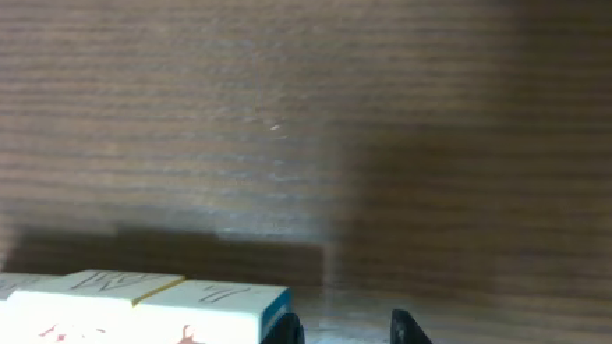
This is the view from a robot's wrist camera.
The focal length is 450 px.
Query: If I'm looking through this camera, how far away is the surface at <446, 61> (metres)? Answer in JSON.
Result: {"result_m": 0.124}
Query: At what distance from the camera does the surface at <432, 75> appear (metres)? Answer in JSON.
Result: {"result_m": 0.125}
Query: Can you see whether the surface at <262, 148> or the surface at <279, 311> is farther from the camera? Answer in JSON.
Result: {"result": "surface at <262, 148>"}
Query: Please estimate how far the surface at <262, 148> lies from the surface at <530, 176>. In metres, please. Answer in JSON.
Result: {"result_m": 0.075}
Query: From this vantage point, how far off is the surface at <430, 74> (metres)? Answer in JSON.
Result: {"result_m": 0.125}
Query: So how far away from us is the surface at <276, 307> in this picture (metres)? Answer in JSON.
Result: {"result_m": 0.107}
